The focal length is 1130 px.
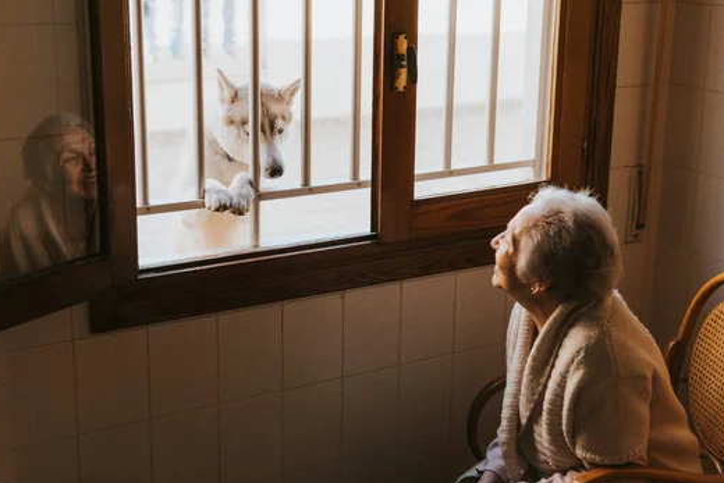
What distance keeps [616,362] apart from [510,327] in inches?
13.6

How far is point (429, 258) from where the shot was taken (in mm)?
2714

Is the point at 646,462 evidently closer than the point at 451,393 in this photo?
Yes

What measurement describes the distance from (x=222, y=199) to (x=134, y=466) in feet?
2.01

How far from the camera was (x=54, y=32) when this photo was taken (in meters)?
2.06

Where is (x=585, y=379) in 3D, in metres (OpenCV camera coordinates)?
(0.41, 0.25, 2.06)

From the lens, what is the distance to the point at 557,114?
2811 millimetres

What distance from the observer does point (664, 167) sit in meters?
3.04

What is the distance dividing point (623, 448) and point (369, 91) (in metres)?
1.10

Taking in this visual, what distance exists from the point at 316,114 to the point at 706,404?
1.14 metres

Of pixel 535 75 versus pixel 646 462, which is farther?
pixel 535 75

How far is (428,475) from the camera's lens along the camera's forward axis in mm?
2892

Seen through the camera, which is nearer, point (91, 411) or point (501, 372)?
point (91, 411)

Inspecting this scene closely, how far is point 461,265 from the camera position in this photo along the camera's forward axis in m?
2.78

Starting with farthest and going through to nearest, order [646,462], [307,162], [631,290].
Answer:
[631,290], [307,162], [646,462]

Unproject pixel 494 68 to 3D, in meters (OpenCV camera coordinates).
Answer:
(0.32, -0.42, 2.75)

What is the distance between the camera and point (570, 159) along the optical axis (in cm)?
285

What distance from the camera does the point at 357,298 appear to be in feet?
8.70

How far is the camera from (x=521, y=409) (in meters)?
2.23

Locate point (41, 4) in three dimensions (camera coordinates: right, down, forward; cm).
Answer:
(-57, -42, 201)

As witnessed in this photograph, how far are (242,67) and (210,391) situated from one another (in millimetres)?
762

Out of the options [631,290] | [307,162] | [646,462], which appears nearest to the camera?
[646,462]

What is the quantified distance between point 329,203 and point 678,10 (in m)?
1.04
